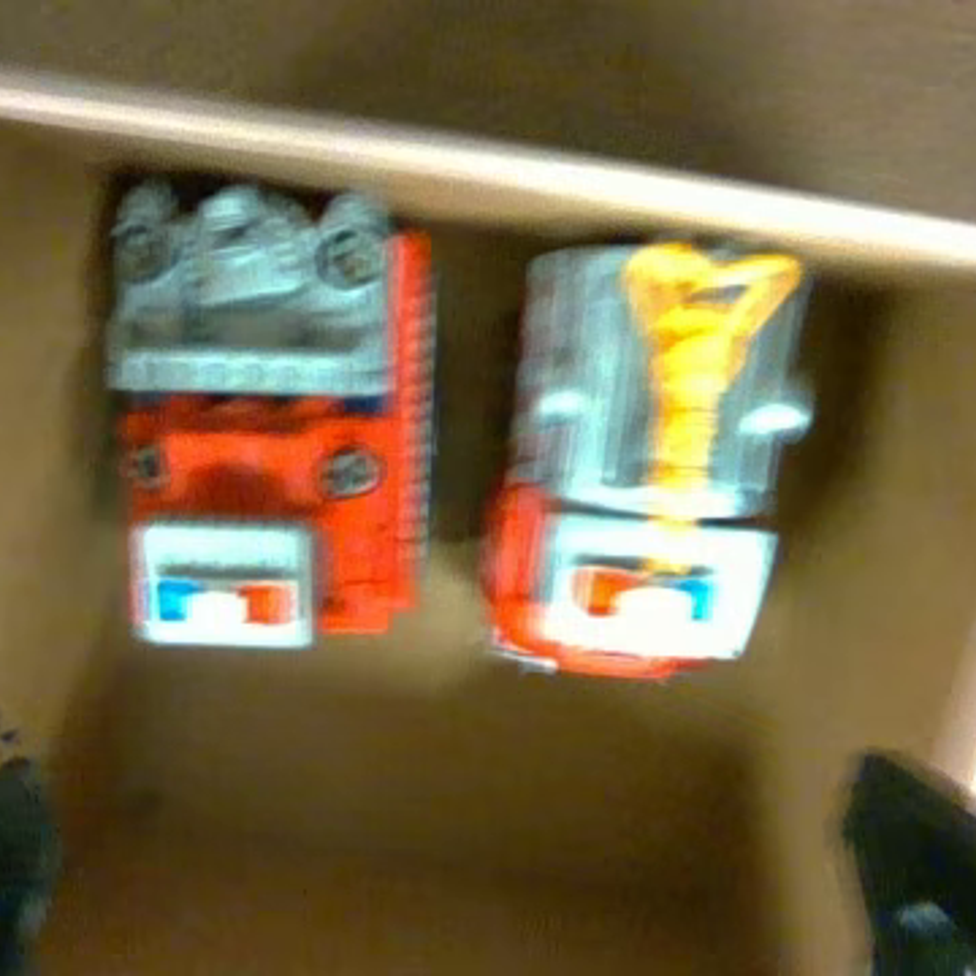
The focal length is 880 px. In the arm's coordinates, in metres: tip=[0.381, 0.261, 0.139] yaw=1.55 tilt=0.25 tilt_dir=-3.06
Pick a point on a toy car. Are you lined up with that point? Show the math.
Toy car: at (272, 315)
Spot straight below the gripper: (440, 515)
Offset right in the image: about -0.033 m
Offset up in the image: about 0.053 m
Image right, in the arm's axes = (cos(yaw), sin(yaw)) = (cos(1.55), sin(1.55)) = (0.021, 1.000)
Image up, in the arm's axes = (-sin(yaw), cos(yaw)) = (-1.000, 0.021)
Move = offset right * image right + offset up * image up = -0.033 * (0.021, 1.000) + 0.053 * (-1.000, 0.021) = (-0.054, -0.032) m
New position = tip + move = (0.381, 0.261) + (-0.054, -0.032) = (0.327, 0.229) m
Length of the move = sqrt((-0.054)^2 + (-0.032)^2) = 0.063 m
Lined up (within 0.02 m)? 0.063 >= 0.02, so no
